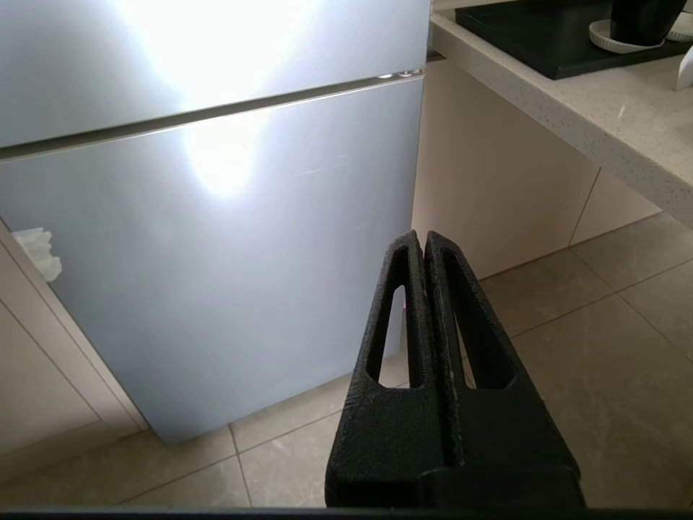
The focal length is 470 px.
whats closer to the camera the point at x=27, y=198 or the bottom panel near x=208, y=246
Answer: The point at x=27, y=198.
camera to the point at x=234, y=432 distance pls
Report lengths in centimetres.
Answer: 116.6 centimetres.
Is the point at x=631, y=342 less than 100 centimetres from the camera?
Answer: No.
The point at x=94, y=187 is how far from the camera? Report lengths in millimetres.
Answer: 650 millimetres.
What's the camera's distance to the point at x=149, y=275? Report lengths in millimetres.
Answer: 777 millimetres.
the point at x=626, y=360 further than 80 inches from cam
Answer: No.
